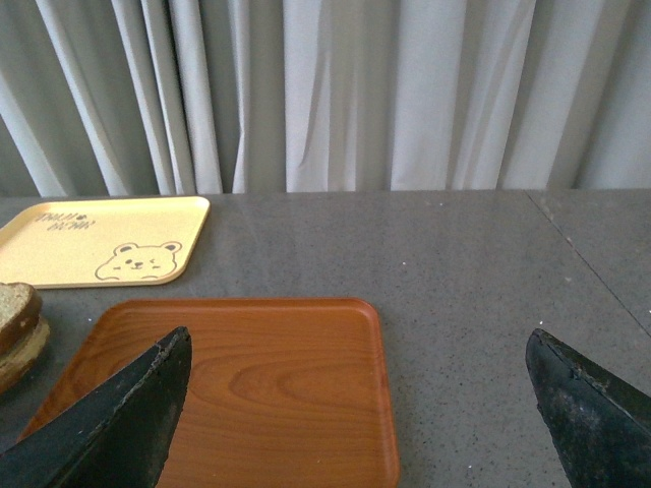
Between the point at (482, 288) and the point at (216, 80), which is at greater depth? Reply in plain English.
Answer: The more distant is the point at (216, 80).
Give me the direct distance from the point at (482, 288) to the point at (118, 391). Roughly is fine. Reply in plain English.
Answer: Approximately 48 centimetres.
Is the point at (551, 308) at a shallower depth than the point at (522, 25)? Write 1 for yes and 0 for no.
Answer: 1
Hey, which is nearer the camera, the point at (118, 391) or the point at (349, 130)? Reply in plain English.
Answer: The closer one is the point at (118, 391).
